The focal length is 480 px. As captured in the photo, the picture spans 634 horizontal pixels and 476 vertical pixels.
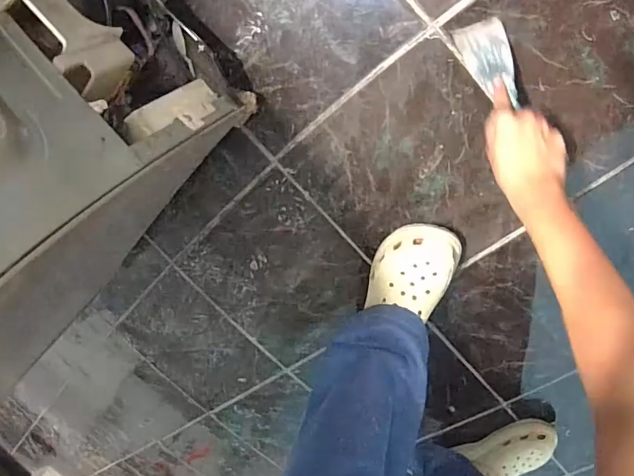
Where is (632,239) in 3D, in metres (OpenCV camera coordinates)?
(0.468, -0.004, 0.608)

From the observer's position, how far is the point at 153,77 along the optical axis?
619mm

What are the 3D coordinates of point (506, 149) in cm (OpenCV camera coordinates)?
(18.9, -9.1, 45.5)

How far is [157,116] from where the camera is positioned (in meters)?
0.499

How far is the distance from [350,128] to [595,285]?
0.412 metres

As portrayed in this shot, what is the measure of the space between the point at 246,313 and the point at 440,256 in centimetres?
39.0

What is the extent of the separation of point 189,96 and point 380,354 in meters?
0.418

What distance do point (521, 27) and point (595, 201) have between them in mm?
270

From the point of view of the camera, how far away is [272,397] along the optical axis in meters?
0.971

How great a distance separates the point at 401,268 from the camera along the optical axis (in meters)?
0.675

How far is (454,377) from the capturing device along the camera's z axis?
85.4 centimetres

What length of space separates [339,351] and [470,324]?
0.263 meters

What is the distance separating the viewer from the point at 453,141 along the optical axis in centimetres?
62.5

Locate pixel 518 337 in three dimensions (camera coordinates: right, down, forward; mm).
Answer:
(336, 164, 743)

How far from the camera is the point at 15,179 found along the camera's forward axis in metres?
0.310

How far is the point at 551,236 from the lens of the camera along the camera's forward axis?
396mm

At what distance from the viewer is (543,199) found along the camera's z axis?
0.426 meters
